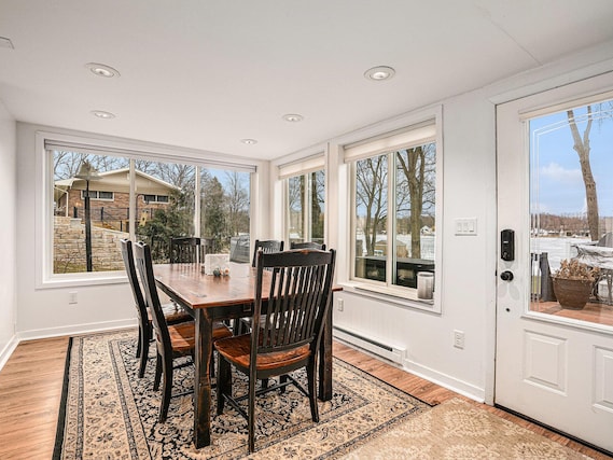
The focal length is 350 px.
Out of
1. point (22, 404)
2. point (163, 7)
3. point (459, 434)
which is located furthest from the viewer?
point (22, 404)

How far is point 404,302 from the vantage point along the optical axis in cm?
301

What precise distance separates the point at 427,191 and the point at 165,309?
101 inches

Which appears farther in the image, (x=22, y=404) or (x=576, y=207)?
(x=22, y=404)

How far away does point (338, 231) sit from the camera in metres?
3.85

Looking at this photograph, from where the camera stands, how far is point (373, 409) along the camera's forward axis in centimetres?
228

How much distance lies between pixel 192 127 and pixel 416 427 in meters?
3.31

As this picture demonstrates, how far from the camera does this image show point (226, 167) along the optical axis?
4986mm

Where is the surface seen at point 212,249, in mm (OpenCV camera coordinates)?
(-1257, 261, 4733)

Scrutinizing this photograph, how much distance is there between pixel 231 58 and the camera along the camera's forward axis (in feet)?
7.12

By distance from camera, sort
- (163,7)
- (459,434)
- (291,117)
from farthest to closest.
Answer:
(291,117) > (459,434) > (163,7)

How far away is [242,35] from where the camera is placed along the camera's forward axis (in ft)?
6.25

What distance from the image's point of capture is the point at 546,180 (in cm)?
215

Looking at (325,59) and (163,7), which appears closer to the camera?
(163,7)

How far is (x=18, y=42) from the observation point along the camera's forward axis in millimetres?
2039

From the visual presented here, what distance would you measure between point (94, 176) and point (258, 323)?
139 inches

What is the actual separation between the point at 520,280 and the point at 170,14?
2562 mm

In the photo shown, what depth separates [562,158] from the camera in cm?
208

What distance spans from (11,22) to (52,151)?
99.0 inches

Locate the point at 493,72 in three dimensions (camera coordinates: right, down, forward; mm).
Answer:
(1237, -1037, 2245)

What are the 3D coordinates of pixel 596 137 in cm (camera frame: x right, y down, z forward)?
(168, -54, 195)

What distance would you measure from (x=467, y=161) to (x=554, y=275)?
3.19ft

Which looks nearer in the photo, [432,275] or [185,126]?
[432,275]
